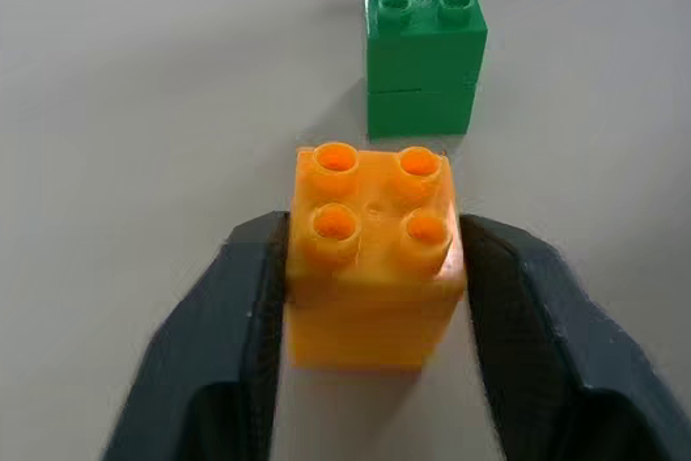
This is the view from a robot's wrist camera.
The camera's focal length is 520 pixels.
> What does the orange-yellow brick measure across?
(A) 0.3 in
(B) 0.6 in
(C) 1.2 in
C
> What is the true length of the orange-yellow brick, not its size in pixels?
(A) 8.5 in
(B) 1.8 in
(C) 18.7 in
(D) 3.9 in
B
